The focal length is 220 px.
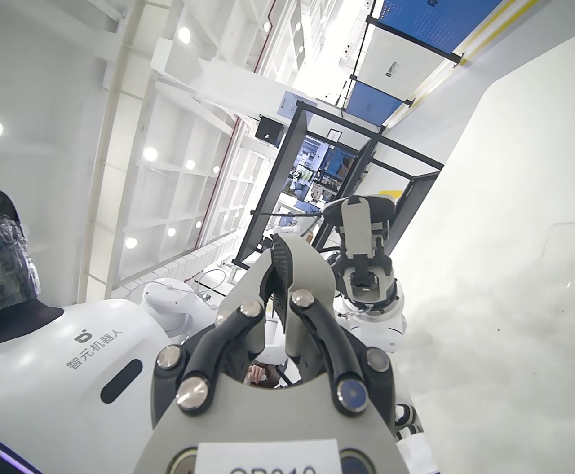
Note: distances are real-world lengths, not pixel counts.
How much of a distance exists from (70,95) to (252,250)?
2583mm

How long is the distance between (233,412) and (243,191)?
6.003 meters

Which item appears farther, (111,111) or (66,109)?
(111,111)

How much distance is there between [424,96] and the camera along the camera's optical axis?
258.8 cm

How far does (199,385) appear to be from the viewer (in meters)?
0.058

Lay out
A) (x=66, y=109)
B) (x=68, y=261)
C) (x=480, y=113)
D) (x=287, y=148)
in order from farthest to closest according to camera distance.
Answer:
(x=68, y=261), (x=66, y=109), (x=287, y=148), (x=480, y=113)

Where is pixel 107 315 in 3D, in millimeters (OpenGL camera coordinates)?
(-282, -131, -345)

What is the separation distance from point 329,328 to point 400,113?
398.0 centimetres

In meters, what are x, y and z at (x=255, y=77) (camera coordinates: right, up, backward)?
(-0.371, 2.315, -3.094)

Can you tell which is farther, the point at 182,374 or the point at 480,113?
the point at 480,113

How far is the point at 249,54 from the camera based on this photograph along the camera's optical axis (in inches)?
147.03

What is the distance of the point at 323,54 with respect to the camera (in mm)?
4366

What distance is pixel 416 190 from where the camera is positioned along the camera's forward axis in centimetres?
98.3

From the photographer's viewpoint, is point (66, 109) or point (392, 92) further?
point (392, 92)

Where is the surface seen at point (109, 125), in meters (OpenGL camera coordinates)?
(-2.025, 1.297, -2.449)

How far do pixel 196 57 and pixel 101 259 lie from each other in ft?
10.137

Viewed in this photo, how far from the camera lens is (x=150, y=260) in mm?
4172

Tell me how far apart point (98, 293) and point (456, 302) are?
4204mm

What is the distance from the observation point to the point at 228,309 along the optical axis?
8.8 cm

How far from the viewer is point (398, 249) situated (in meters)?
0.553

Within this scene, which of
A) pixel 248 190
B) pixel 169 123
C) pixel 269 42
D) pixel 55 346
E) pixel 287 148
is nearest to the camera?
pixel 55 346

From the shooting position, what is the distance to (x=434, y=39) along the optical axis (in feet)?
6.251

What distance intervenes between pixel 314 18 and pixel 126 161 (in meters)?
4.372
